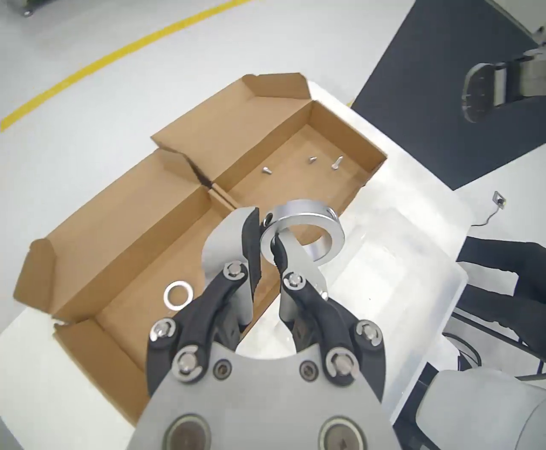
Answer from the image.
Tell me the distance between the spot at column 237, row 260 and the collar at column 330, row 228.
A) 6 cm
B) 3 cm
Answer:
A) 6 cm
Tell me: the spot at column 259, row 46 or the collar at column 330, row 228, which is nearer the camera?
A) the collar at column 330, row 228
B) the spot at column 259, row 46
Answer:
A) the collar at column 330, row 228
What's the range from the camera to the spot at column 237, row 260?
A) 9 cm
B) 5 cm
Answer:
A) 9 cm
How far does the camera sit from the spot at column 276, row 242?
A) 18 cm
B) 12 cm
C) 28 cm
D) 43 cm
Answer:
B) 12 cm
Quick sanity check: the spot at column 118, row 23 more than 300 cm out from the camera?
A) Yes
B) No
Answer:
B) No
